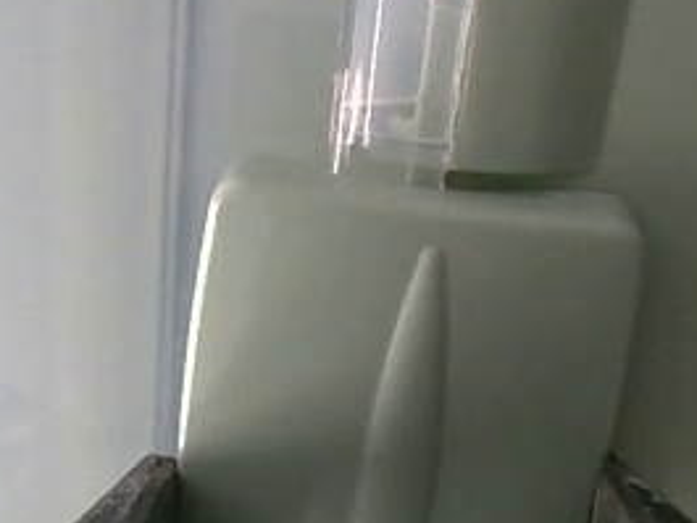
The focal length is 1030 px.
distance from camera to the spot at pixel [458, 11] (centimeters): 12
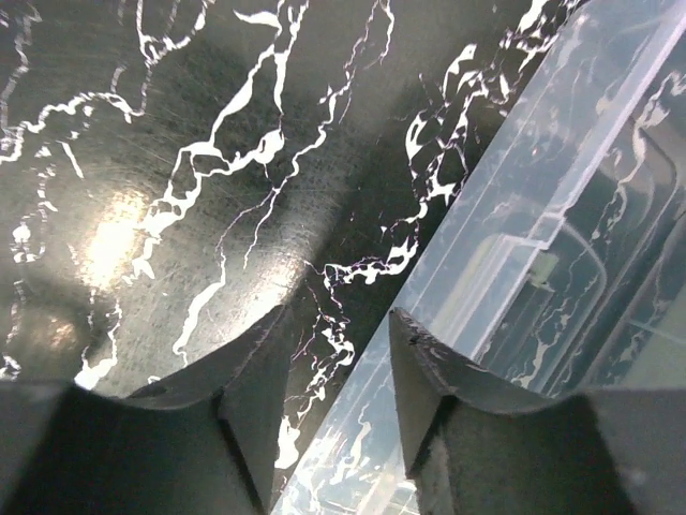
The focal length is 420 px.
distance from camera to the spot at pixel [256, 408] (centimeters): 9
